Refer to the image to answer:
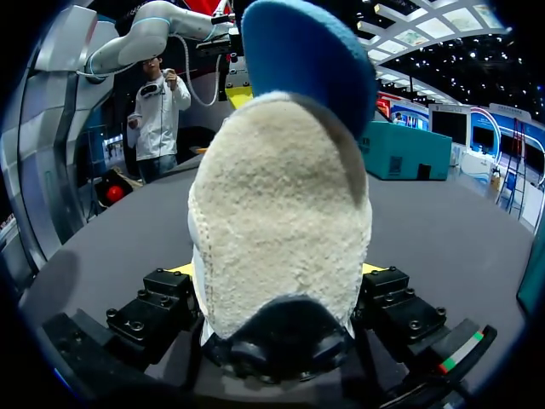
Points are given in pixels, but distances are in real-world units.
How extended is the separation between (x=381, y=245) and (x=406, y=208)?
0.132m

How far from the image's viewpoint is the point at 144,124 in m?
1.064

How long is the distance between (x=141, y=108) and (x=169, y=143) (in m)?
0.417

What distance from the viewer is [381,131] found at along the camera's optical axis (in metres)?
0.359

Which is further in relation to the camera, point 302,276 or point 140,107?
point 140,107

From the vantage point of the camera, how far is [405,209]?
24.1 cm

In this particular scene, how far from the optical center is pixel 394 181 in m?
0.378

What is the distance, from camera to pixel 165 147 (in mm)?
1191

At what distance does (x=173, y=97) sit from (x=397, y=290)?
1.629m

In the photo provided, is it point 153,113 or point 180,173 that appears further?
point 153,113

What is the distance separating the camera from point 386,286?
6.3 cm

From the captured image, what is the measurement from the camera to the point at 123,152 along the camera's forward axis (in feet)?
8.016

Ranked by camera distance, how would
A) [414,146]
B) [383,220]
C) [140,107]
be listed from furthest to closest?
[140,107] → [414,146] → [383,220]

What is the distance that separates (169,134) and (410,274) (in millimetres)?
1552

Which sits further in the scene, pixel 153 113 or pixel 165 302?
pixel 153 113

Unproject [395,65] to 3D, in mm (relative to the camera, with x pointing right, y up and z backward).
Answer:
(3779, 4148, -3624)

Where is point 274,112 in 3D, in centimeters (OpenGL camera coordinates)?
(0.0, 2.5, -5.1)

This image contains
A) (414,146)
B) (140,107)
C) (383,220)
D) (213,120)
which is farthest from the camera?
(213,120)

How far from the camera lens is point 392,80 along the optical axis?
390.3 cm

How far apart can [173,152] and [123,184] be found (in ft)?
2.714

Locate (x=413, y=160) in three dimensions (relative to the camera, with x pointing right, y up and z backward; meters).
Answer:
(0.352, 0.091, -0.360)

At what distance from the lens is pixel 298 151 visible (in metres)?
0.051

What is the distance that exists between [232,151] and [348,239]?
0.153 feet
